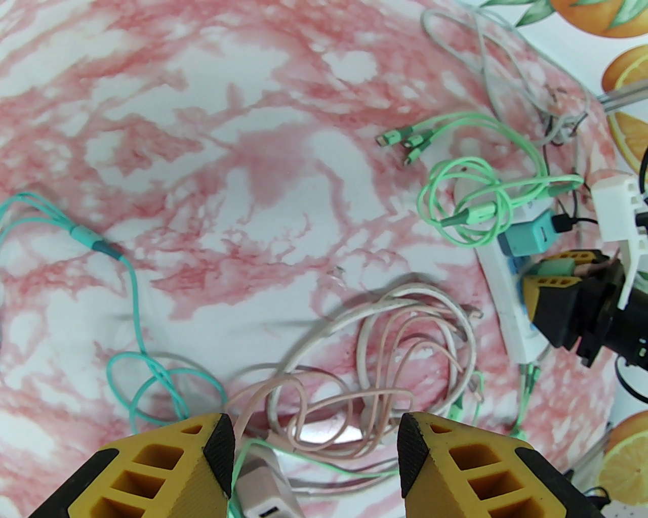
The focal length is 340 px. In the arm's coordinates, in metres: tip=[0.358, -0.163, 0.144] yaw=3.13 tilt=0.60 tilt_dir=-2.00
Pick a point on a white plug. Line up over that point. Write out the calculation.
White plug: pixel (264, 491)
Going straight down, the gripper lands at: (241, 341)
Gap right in the picture ≈ 0.001 m
Gap up in the picture ≈ -0.081 m
Picture right, in the arm's axes = (cos(yaw), sin(yaw)) = (cos(3.13), sin(3.13)) = (-1.000, 0.012)
Picture up, in the arm's axes = (-sin(yaw), cos(yaw)) = (-0.012, -1.000)
Move = gap right × picture right + gap up × picture up = 0.001 × (-1.000, 0.012) + (-0.081) × (-0.012, -1.000) = (0.000, 0.081) m
New position = tip + move = (0.358, -0.163) + (0.000, 0.081) = (0.358, -0.082) m
Distance to move = √(0.000² + 0.081²) = 0.081 m
Lined up before moving (within 0.02 m)? 0.081 ≥ 0.02, so no
